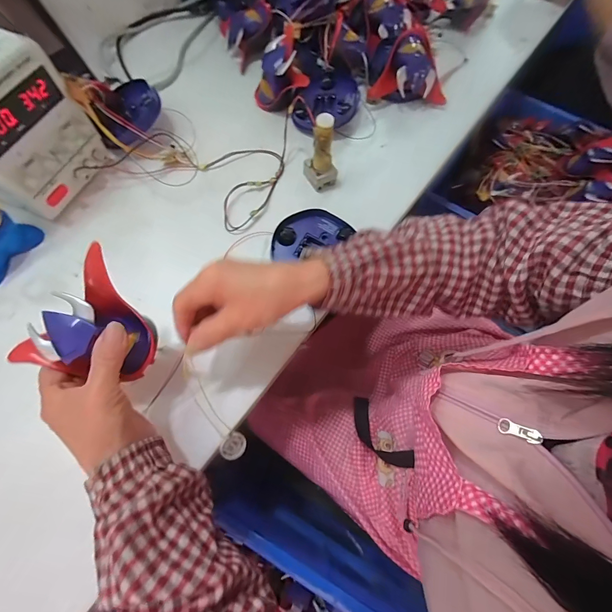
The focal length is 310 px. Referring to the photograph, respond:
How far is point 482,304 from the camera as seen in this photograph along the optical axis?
1.021 feet

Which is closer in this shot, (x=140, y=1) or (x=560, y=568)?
(x=560, y=568)

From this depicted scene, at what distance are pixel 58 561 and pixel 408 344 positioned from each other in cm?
52.1

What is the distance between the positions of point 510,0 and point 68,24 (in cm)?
82.7

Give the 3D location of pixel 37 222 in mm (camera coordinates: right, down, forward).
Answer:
(-354, -110, 417)

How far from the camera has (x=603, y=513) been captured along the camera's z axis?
0.174m

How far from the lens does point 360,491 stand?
444 mm

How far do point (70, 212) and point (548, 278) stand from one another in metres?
0.552

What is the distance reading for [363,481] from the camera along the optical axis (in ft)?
1.456

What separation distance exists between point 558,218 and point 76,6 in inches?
28.68

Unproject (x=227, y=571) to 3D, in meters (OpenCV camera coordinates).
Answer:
(-0.056, 0.188, 0.221)

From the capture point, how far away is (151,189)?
434 millimetres

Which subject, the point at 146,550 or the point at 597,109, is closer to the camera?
the point at 146,550

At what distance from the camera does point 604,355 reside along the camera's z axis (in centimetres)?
18.1

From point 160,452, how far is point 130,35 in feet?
2.234

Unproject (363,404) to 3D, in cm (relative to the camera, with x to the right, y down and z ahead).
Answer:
(9.4, 16.0, 50.7)

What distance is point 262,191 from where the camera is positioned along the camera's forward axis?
0.449 metres

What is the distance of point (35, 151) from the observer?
36.0 centimetres

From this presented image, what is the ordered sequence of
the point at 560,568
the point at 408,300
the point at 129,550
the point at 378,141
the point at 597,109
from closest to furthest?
1. the point at 560,568
2. the point at 129,550
3. the point at 408,300
4. the point at 378,141
5. the point at 597,109

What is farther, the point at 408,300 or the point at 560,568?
the point at 408,300

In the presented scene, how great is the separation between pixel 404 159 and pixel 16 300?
0.586 metres

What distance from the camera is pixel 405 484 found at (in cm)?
37.6

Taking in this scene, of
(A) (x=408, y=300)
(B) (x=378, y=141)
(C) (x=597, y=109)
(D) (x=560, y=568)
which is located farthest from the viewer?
(C) (x=597, y=109)
